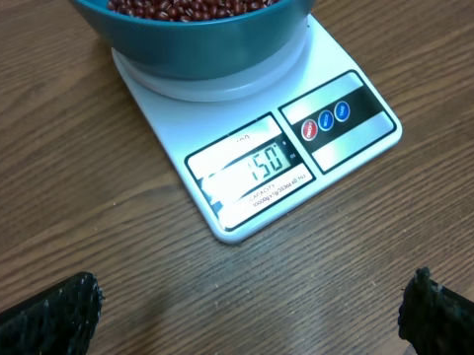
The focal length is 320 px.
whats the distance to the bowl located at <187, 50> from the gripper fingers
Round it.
about 5 in
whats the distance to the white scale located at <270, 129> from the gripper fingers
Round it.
about 5 in
